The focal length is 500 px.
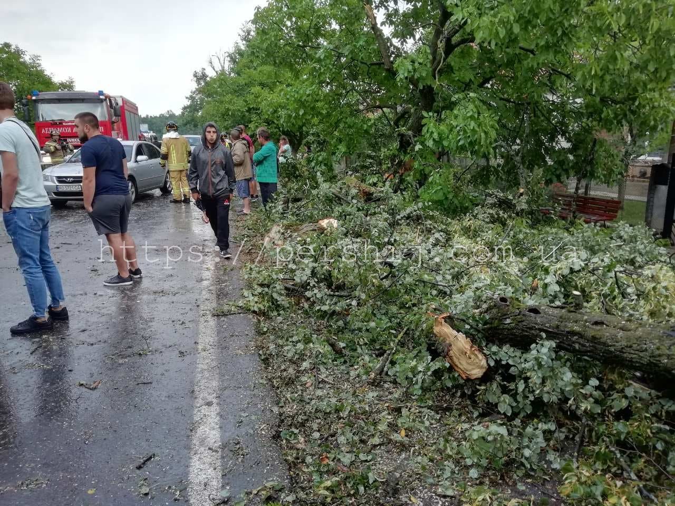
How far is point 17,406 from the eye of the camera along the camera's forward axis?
358 cm

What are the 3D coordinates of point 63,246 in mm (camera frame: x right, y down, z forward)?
(-4545, -109, 8336)

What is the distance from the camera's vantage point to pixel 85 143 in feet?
18.6

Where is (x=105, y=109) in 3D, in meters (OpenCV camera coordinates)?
(-8.45, -5.22, 18.31)

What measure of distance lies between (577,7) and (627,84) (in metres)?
1.73

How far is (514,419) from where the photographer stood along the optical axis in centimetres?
332

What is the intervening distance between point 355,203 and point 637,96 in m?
4.58

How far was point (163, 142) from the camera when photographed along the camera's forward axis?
12078 millimetres

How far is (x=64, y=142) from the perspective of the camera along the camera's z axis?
704 inches

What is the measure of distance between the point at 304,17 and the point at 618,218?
26.5ft

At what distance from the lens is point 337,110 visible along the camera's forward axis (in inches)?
403

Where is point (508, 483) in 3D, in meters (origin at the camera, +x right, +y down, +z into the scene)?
(0.94, 1.28, 2.78)

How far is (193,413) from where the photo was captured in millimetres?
3484

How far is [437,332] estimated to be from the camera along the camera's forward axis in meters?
3.70

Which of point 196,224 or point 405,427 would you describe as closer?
point 405,427

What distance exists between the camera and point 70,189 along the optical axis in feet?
39.7

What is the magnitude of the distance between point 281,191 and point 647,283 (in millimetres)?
8895

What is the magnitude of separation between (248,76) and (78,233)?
1778 cm

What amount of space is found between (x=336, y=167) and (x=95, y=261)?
618cm

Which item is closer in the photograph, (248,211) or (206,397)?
(206,397)

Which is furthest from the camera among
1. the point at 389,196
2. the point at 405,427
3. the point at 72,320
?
the point at 389,196

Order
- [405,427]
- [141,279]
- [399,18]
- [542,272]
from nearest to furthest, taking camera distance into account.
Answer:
[405,427], [542,272], [141,279], [399,18]

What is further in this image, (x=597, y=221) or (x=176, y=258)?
(x=597, y=221)
